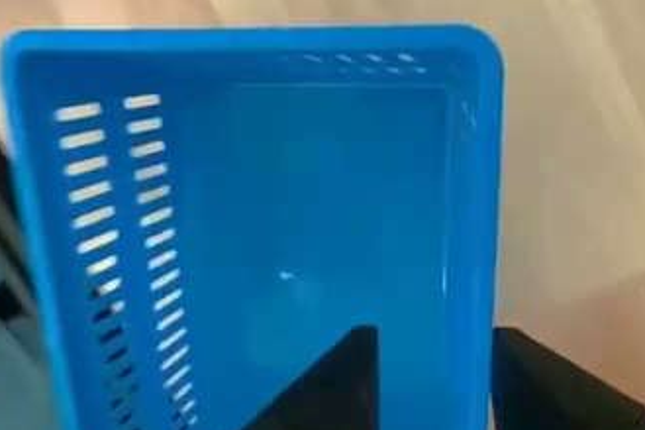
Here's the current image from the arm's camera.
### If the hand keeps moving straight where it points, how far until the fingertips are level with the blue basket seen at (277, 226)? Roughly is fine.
10 cm or so.

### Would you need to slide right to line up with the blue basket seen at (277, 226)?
no

